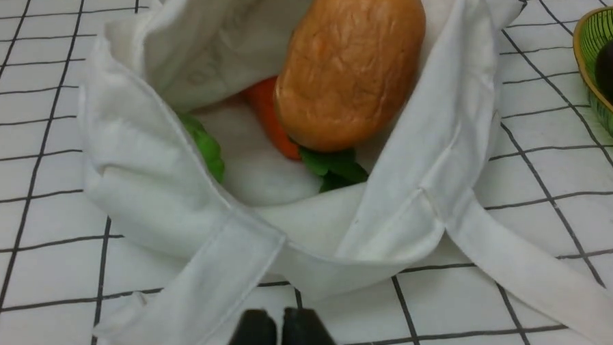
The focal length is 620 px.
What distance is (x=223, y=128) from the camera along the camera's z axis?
0.39m

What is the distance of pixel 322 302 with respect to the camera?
0.29 meters

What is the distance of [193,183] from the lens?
0.846ft

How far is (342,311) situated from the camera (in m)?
0.28

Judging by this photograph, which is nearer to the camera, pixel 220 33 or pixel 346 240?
pixel 346 240

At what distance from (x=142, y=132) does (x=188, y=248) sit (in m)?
0.06

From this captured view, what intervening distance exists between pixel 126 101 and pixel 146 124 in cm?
1.3

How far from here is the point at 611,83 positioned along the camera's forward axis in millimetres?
406

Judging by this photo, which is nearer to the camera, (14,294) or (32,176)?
(14,294)

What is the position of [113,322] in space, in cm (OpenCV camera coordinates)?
(-8.7, 6.8, 27.2)

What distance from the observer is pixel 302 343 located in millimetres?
98

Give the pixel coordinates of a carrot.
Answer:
[269, 115]

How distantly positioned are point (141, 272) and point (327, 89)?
0.13 m

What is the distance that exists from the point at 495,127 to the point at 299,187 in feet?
0.42

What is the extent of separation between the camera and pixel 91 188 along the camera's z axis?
0.28 meters

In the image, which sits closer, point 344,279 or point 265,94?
point 344,279

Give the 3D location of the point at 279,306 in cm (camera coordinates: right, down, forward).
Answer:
(-1.3, 6.2, 28.4)

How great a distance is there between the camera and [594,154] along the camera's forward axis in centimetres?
37.8
